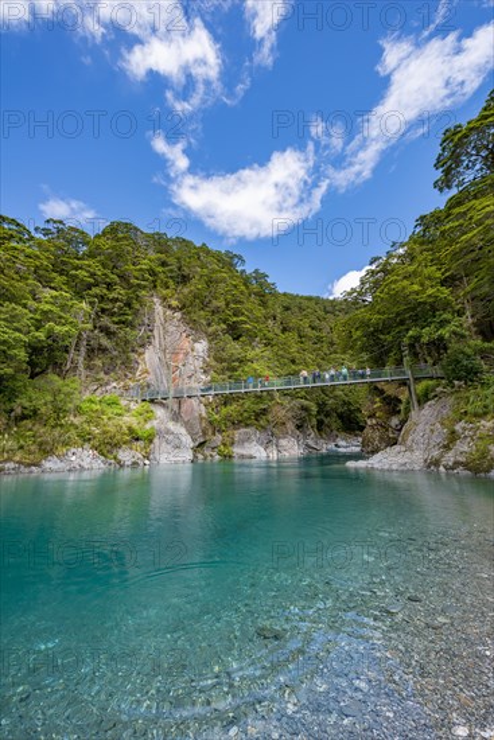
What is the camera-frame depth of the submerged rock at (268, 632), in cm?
306.6
